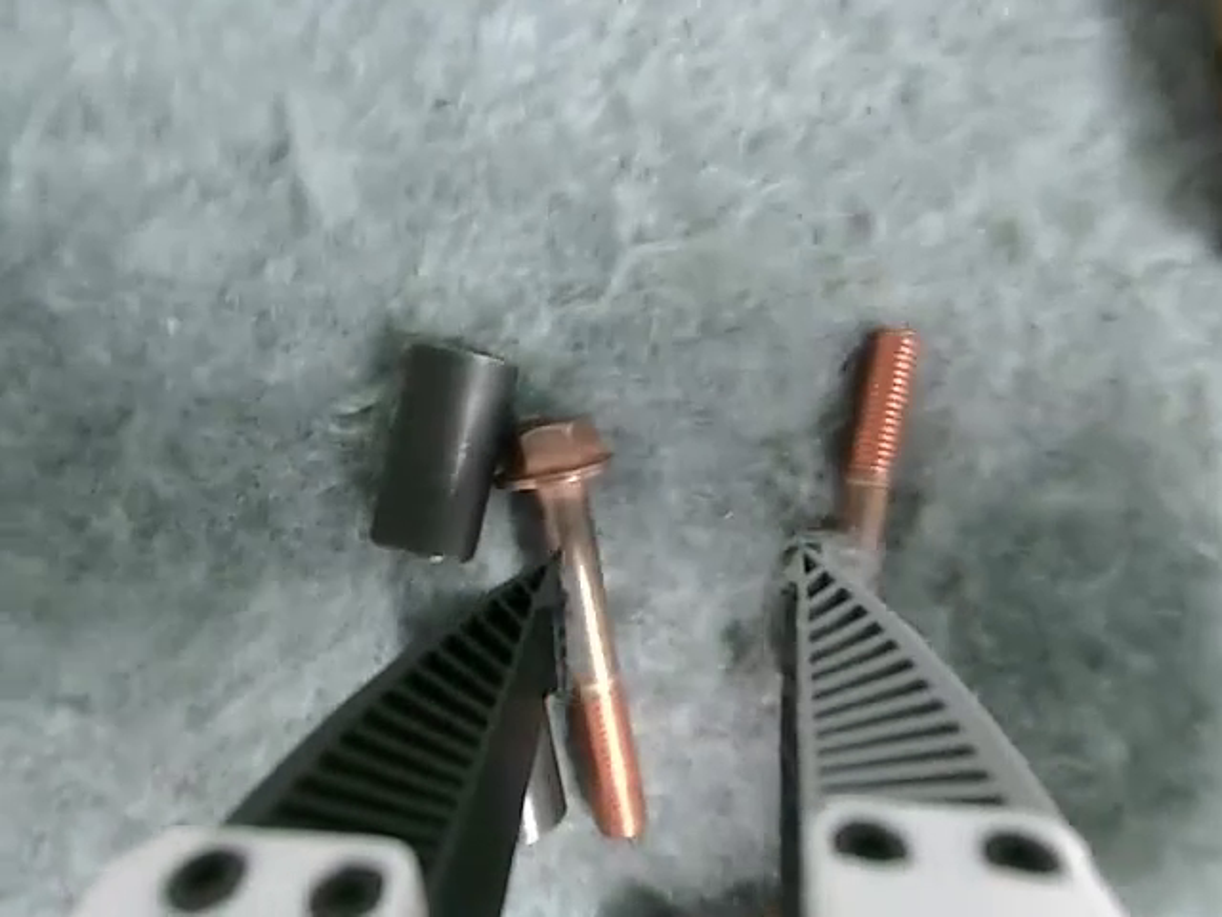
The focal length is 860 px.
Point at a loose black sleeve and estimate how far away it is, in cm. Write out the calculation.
Location: (442, 449)
Opposite edges: (428, 556), (469, 347)
Apparent size = √((469 − 428)² + (556 − 347)²) = 213 px
True size ≈ 3.3 cm
Distance from the camera = focal length × true size / apparent size = 860 × 3.3 / 213 = 13.3 cm
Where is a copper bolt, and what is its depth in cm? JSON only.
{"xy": [581, 633], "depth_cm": 14.5}
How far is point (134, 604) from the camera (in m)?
0.142
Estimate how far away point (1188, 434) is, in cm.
16.5
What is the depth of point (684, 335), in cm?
15.4
